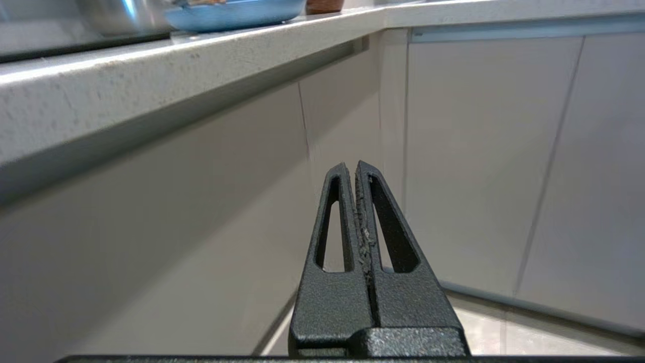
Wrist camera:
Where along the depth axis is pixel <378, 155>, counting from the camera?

85.4 cm

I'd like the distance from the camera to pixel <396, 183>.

90.2 cm

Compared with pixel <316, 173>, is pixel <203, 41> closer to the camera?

Yes

